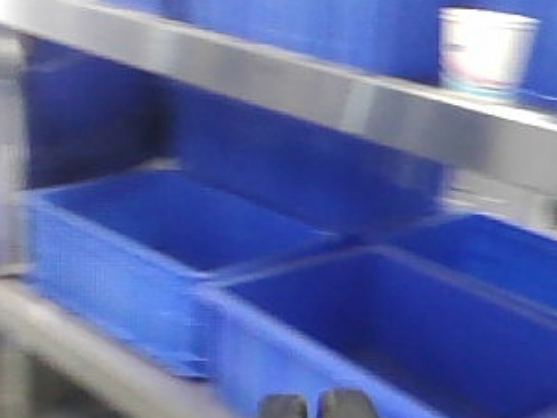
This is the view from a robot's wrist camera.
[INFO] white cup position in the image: <487, 50>
